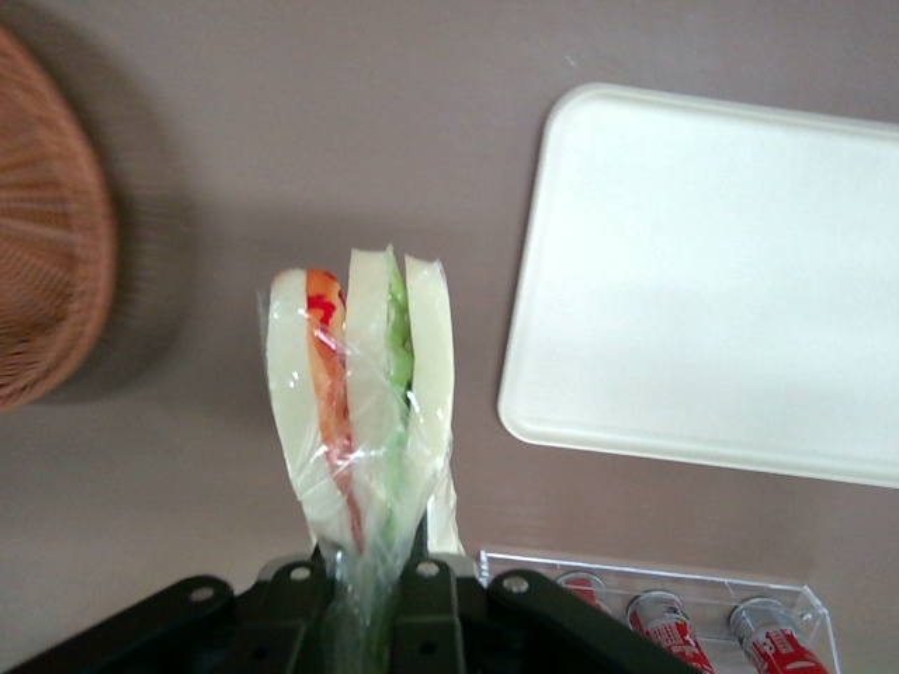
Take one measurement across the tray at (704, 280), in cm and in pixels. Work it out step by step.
Real size ≈ 27.5 cm
Edge pixels: (695, 464), (740, 104)
Apparent size = √((740 − 695)² + (464 − 104)²) = 363 px
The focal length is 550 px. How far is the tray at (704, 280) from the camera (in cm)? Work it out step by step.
Depth = focal length × real size ÷ apparent size = 550 × 27.5 ÷ 363 = 41.7 cm
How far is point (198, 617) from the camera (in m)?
0.099
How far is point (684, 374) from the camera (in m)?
0.427
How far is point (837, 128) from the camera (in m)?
0.369
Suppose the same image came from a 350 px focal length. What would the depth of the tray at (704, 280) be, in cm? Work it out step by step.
Depth = focal length × real size ÷ apparent size = 350 × 27.5 ÷ 363 = 26.5 cm
